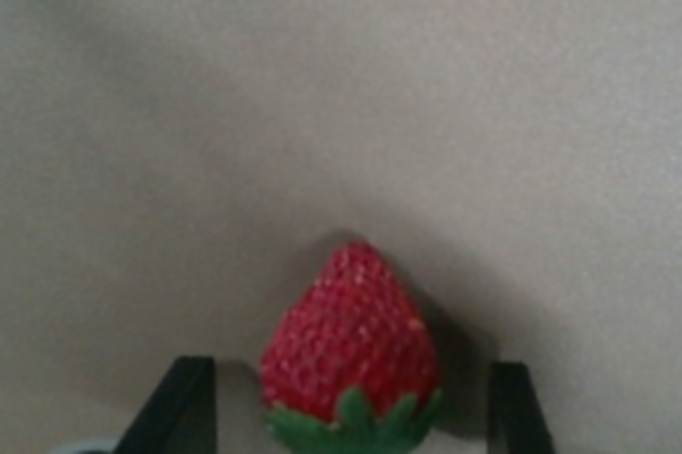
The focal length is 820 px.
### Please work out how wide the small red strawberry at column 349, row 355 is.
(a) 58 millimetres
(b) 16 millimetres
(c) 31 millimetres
(c)

